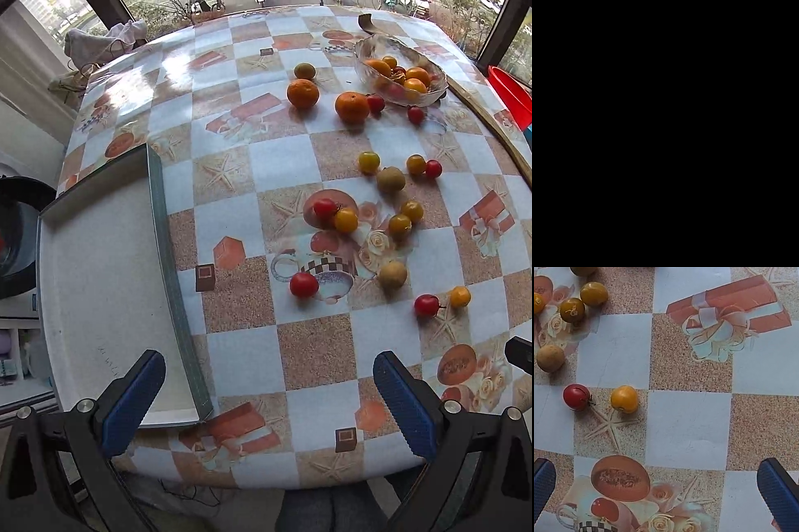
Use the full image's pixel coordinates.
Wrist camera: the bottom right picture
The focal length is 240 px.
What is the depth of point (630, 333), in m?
0.196
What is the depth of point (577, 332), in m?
0.204
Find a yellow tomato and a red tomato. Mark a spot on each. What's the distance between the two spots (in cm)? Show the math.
Yellow tomato: pixel (624, 399), depth ≈ 17.8 cm
Red tomato: pixel (576, 396), depth ≈ 18.4 cm
Offset in the image plane ≈ 4.0 cm
Depth offset = 18.4 - 17.8 = 0.6 cm
Straight-line distance = sqrt(offset in the image plane^2 + depth offset^2) = sqrt(4.0^2 + 0.6^2) = 4.0 cm
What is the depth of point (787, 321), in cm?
17.3
